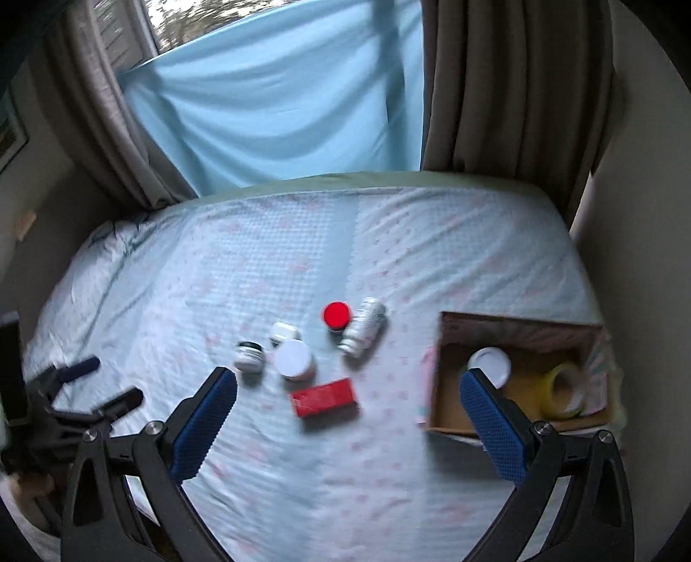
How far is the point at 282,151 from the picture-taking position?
0.935m

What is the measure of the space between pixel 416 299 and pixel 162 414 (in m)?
0.613

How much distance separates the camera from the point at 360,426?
39.8 cm

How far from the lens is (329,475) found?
1.168 ft

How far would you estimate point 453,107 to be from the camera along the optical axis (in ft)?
1.778

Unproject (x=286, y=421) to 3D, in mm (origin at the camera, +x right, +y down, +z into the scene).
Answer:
(-104, 220, 420)

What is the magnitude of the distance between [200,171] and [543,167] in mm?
1420

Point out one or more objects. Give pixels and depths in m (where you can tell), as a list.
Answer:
- white earbud case [285,332]: 0.499 m
- wall [639,216]
- white round jar [295,359]: 0.440 m
- white-lidded jar [490,365]: 0.350 m
- yellow tape roll [564,389]
- cardboard box [518,331]: 0.352 m

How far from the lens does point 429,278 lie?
20.25 inches

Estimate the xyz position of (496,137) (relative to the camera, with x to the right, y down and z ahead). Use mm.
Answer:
(450, -471, 586)

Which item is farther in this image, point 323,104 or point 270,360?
point 323,104

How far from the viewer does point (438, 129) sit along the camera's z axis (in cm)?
61.5

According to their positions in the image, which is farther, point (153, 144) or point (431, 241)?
point (153, 144)

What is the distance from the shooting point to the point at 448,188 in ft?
2.078

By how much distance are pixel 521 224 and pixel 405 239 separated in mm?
316

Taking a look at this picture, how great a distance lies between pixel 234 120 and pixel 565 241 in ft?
3.901

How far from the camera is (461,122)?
22.62 inches

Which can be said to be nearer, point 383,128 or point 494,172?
point 494,172
